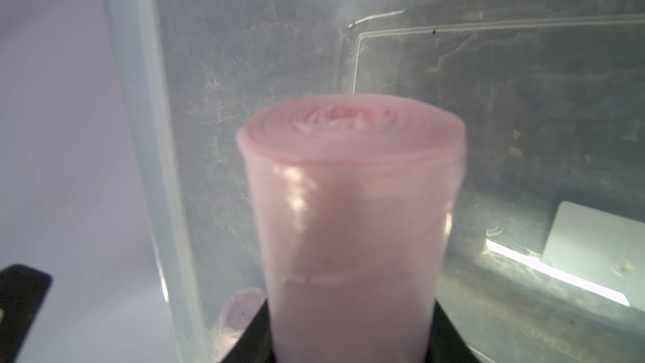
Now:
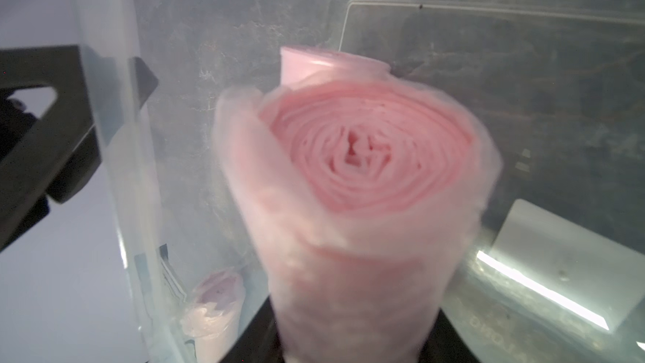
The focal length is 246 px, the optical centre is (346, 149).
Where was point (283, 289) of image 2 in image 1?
moved
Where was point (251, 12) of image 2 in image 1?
[265, 8]
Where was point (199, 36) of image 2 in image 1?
[205, 43]
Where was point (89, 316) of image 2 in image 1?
[94, 356]
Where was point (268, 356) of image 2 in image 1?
on the gripper
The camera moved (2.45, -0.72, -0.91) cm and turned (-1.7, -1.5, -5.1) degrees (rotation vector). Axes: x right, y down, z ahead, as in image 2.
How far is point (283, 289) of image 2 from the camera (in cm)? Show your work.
In image 1: it moved, so can't triangulate
Depth ≈ 6.2 cm
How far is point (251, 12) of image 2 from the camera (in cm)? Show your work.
In image 1: (265, 8)
Lens distortion: small, but non-square pixels can throw off triangulation
Depth ≈ 17.0 cm
